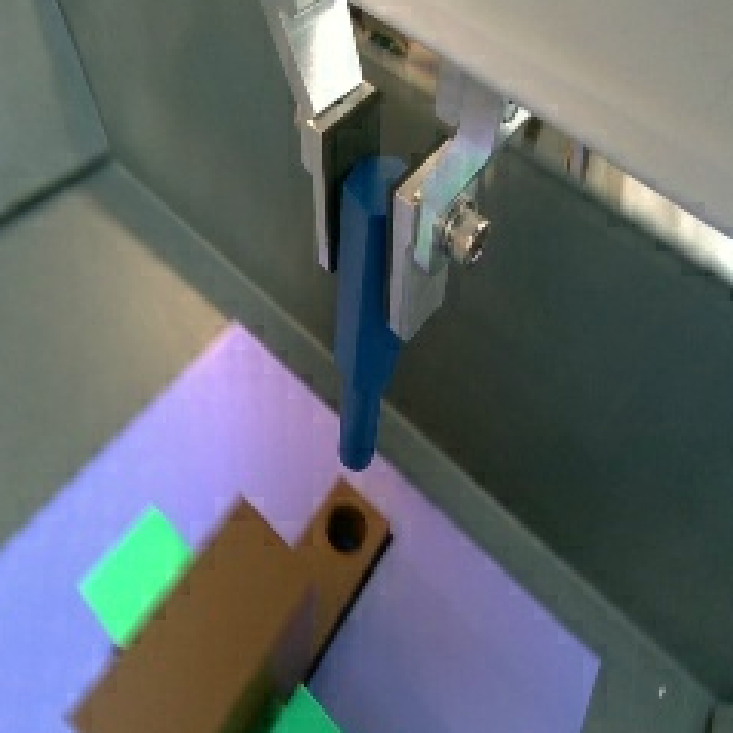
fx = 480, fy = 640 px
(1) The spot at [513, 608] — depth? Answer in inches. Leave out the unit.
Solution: 8.8
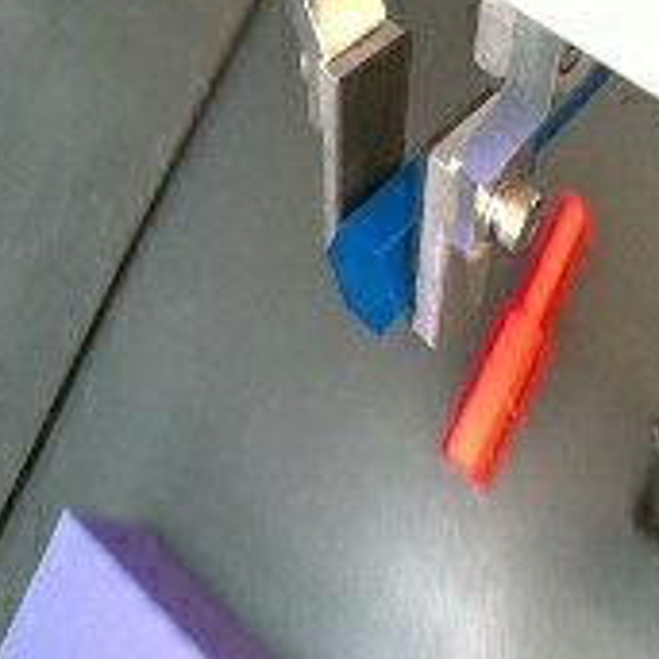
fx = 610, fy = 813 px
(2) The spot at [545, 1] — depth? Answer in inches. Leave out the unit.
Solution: 3.1
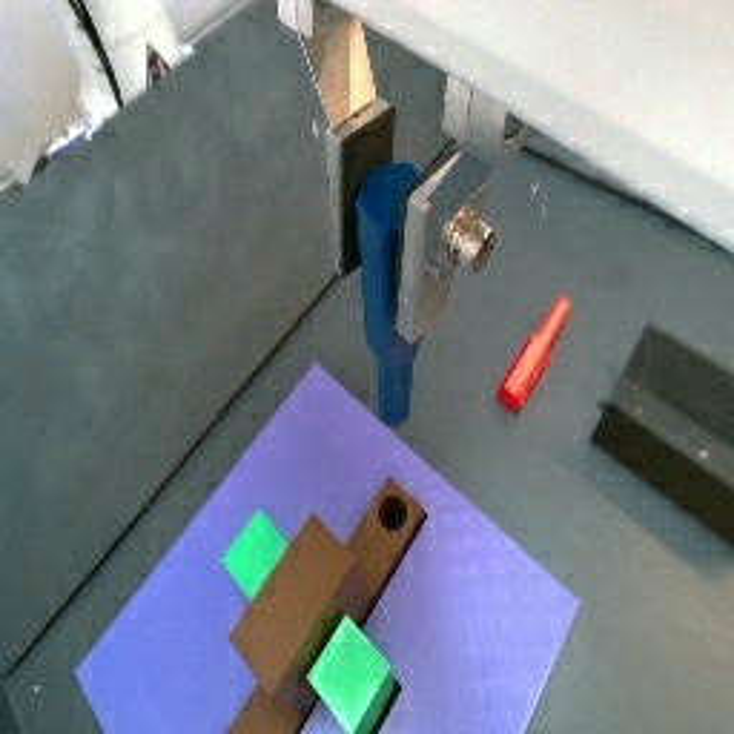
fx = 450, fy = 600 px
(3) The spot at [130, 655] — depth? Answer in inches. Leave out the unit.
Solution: 11.4
